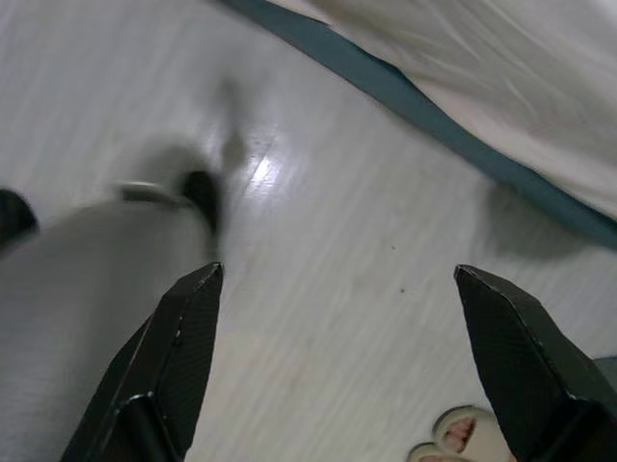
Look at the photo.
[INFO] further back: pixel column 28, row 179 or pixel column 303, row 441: Pixel column 303, row 441.
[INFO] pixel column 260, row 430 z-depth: 69 centimeters.
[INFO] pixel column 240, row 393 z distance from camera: 67 centimeters.
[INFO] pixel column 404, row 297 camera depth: 68 centimeters.
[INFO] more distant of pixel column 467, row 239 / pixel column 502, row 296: Pixel column 467, row 239.
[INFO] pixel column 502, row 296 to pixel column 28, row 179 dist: 62 centimeters.
